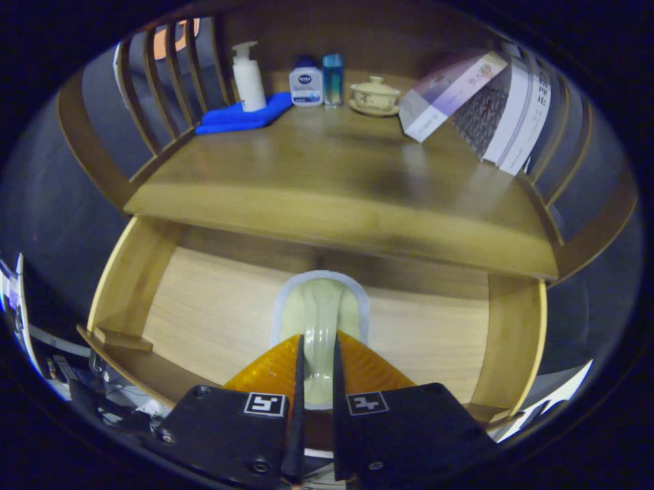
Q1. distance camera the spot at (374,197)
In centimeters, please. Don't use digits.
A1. nineteen centimetres

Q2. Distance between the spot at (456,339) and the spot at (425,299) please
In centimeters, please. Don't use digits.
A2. eight centimetres

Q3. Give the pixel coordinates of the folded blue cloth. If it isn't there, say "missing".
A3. (244,116)

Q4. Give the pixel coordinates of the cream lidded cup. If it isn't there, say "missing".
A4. (375,94)

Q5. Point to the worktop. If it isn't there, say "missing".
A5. (339,184)

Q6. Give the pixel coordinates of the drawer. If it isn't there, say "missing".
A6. (162,286)

